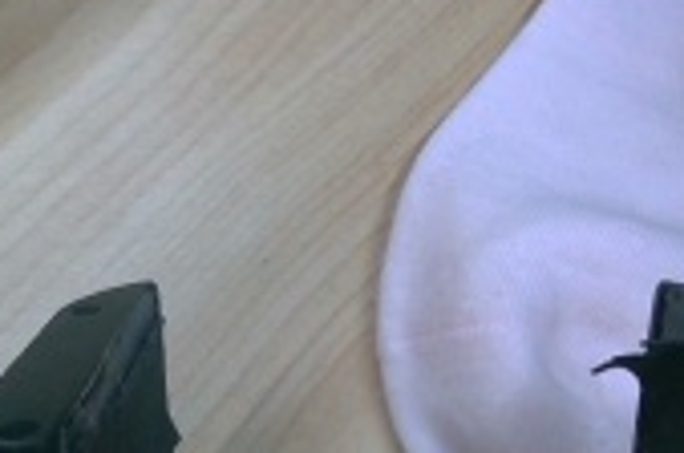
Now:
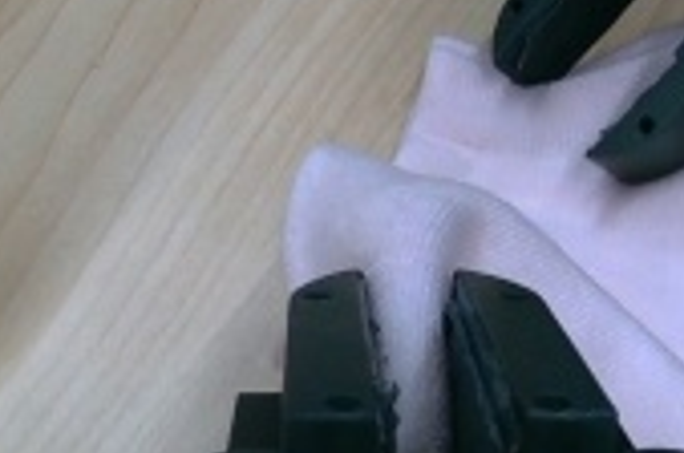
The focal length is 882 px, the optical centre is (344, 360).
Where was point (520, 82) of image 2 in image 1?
moved
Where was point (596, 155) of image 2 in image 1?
moved
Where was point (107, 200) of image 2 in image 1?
out of view
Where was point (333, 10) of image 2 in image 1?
out of view
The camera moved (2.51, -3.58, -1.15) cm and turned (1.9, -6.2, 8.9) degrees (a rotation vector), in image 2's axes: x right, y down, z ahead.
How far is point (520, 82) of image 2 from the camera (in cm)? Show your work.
Match in image 1: it moved, so can't triangulate
Depth ≈ 17.9 cm
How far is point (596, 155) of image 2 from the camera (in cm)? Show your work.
Match in image 1: it moved, so can't triangulate
Depth ≈ 16.5 cm
